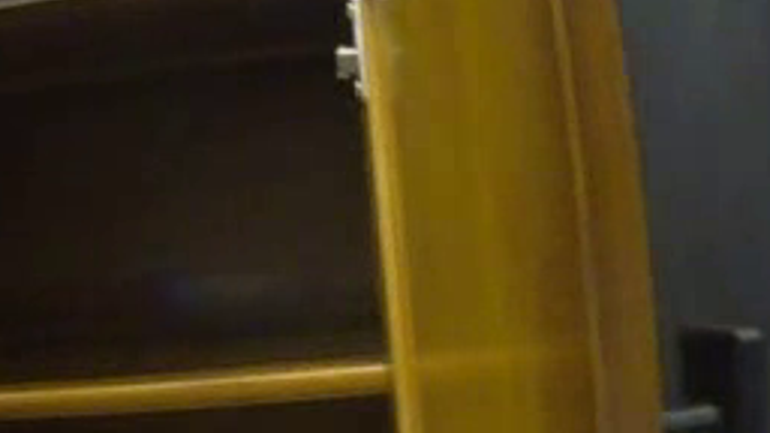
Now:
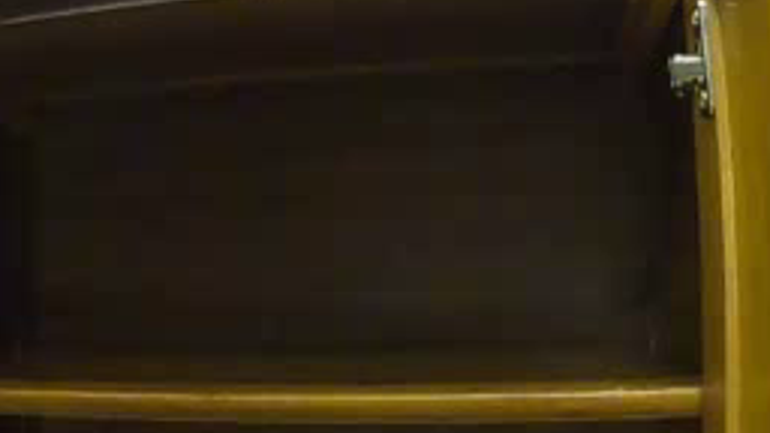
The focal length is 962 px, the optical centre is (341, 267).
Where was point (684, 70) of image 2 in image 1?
[345, 62]
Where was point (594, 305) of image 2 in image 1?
[348, 288]
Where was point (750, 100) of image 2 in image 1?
[391, 87]
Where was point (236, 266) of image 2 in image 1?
[5, 270]
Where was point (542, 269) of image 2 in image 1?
[296, 256]
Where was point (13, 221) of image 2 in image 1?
out of view
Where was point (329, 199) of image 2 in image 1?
[88, 201]
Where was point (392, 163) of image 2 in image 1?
[145, 162]
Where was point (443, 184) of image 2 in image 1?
[195, 180]
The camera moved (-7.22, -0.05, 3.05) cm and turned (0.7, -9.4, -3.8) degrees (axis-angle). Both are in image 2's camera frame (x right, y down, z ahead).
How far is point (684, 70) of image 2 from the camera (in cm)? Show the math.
Same point in image 1: (345, 62)
Lens distortion: too large to triangulate
Depth ≈ 41.8 cm
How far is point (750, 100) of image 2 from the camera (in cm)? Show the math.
Same point in image 1: (391, 87)
Lens distortion: too large to triangulate
Depth ≈ 35.7 cm
